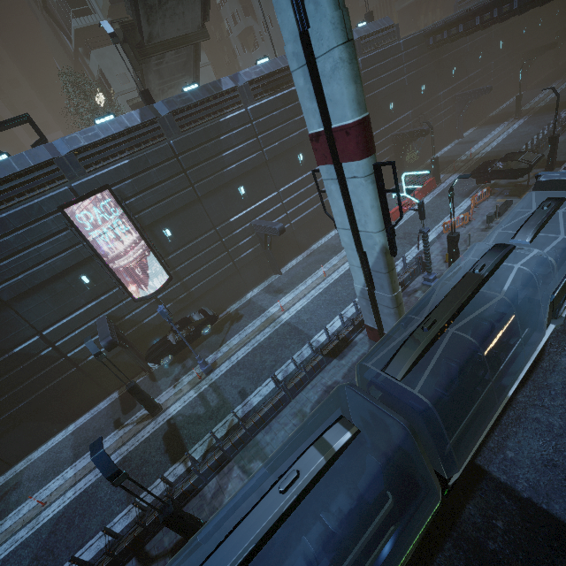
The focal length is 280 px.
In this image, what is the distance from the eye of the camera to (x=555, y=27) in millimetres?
43219

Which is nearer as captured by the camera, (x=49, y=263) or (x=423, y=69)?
(x=49, y=263)

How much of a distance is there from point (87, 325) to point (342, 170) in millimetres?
17077

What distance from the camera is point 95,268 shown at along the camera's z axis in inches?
663

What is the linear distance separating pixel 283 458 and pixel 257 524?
6627 millimetres

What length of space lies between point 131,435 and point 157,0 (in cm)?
2479

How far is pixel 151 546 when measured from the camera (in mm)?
10617

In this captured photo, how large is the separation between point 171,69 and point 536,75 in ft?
180

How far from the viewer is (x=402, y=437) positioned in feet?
22.2

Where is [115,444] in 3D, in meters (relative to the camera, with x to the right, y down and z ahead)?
(-9.07, 8.74, 15.32)

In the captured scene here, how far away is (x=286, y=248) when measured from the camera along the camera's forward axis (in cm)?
2453

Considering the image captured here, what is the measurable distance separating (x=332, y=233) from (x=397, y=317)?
15.8 m

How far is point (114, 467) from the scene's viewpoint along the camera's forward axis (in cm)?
776

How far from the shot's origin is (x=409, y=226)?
22.5 metres

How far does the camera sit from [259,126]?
797 inches

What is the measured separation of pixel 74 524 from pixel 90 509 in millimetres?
714

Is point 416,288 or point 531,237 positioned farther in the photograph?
point 416,288

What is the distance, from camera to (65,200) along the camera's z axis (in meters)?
15.1

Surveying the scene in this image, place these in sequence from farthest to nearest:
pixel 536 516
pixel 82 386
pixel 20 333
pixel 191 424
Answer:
pixel 82 386 > pixel 20 333 > pixel 191 424 > pixel 536 516

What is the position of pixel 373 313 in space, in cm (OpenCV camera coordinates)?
(410, 138, 1280)

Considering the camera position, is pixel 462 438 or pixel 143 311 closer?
pixel 462 438

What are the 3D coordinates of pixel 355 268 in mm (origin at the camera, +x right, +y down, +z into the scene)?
(3104, -628, 12188)

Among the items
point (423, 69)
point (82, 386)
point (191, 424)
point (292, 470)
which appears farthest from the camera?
point (423, 69)
